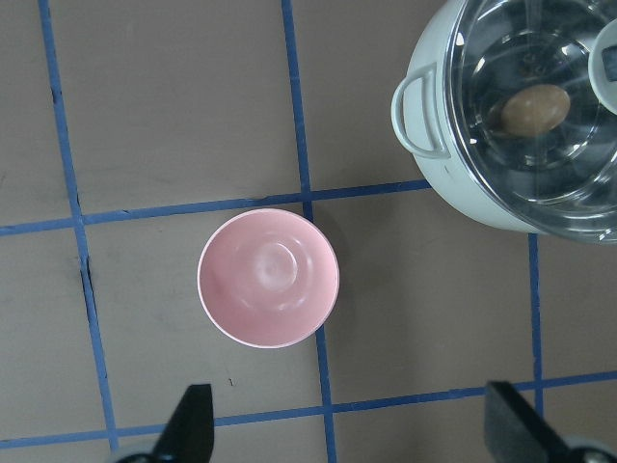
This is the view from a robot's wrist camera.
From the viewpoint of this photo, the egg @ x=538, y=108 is 392 mm away.
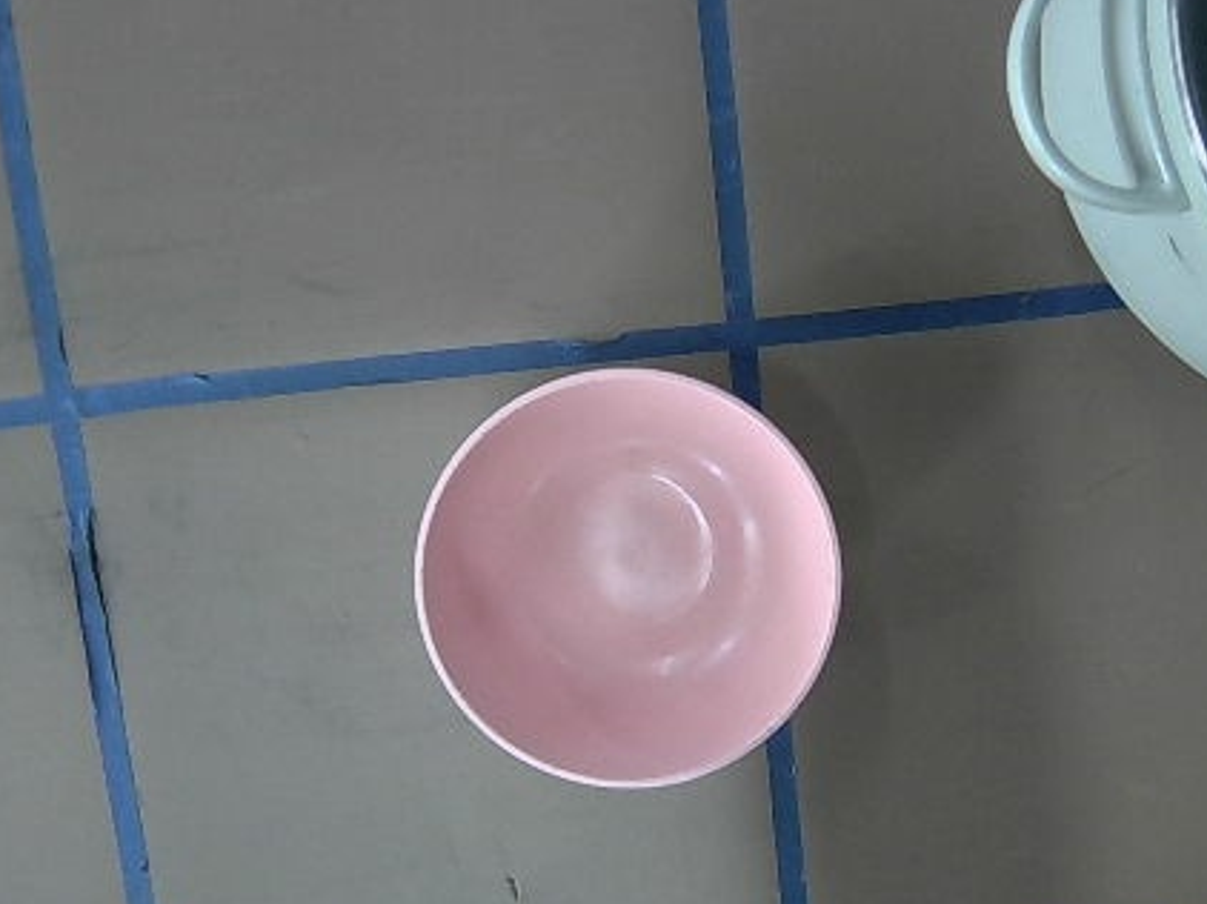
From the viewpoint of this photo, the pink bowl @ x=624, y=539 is 459 mm away.
